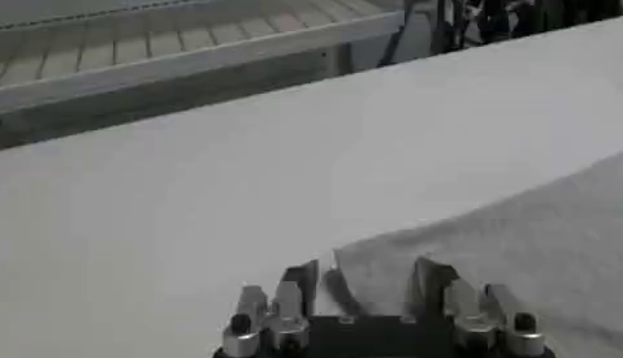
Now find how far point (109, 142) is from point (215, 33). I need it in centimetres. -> 52.8 centimeters
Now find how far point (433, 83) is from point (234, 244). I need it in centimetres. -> 26.9 centimeters
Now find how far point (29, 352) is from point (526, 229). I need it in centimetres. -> 27.5 centimeters
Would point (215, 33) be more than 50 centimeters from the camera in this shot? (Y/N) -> Y
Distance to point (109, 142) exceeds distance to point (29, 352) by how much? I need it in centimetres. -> 16.7 centimeters
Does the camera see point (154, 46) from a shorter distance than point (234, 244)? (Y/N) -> N
